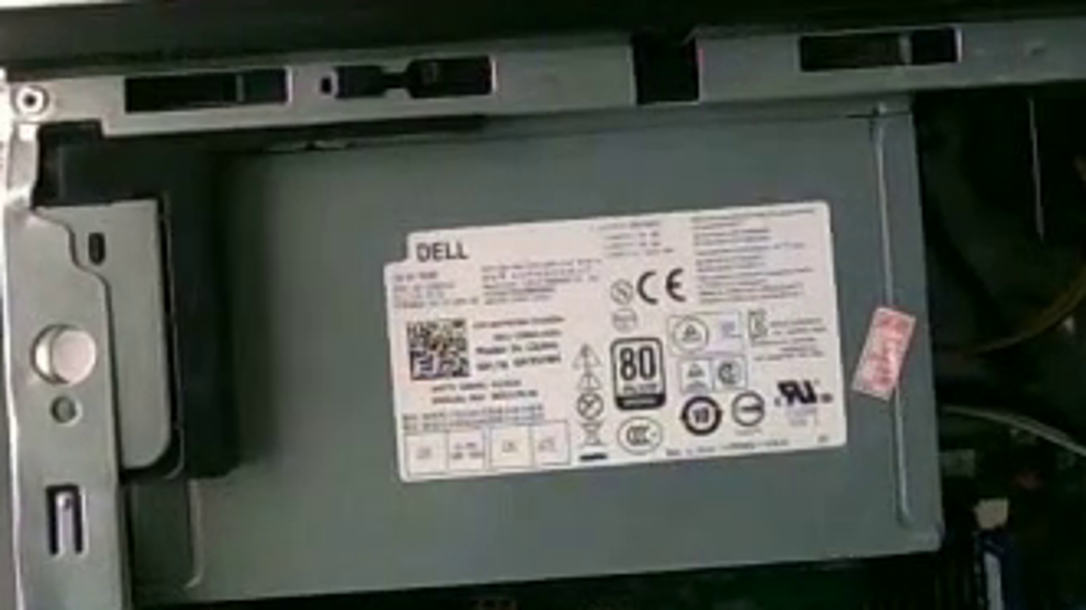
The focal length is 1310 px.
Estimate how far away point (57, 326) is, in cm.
20.9
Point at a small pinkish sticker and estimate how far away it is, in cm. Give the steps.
Location: (877, 368)
Endpoints: (871, 394), (898, 313)
Apparent size = √((898 − 871)² + (394 − 313)²) = 85 px
Actual size ≈ 1.5 cm
Depth = focal length × actual size / apparent size = 1310 × 1.5 / 85 = 23.1 cm
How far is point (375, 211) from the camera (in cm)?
22.3
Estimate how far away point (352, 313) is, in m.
0.22
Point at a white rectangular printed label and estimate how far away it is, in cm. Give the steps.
Location: (654, 336)
Endpoints: (393, 359), (838, 324)
Apparent size = √((838 − 393)² + (359 − 324)²) = 446 px
Actual size ≈ 7.7 cm
Depth = focal length × actual size / apparent size = 1310 × 7.7 / 446 = 22.6 cm
